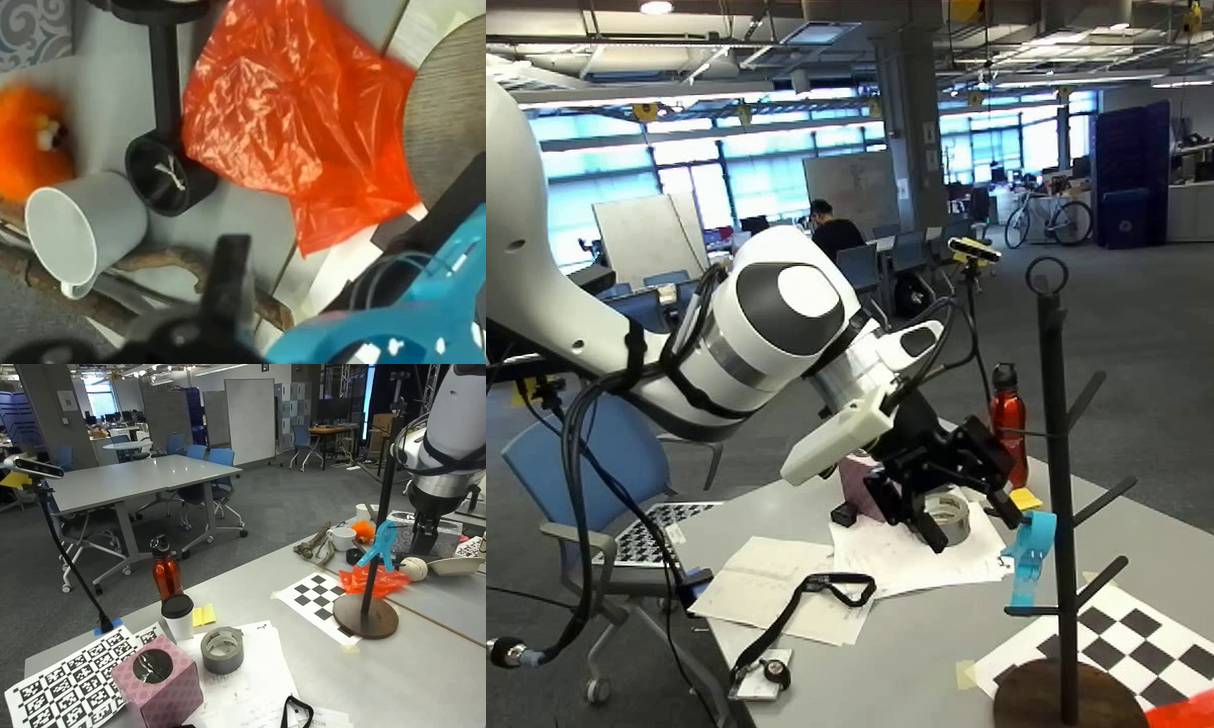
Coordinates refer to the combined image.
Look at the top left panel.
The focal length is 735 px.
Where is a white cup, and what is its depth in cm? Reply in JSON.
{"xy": [86, 229], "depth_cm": 63.4}
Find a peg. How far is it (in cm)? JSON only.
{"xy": [457, 329], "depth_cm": 23.5}
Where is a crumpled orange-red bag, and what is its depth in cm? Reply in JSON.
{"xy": [302, 104], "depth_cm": 51.5}
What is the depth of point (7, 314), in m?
2.47
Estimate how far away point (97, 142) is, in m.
0.69
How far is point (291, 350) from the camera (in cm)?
21.2
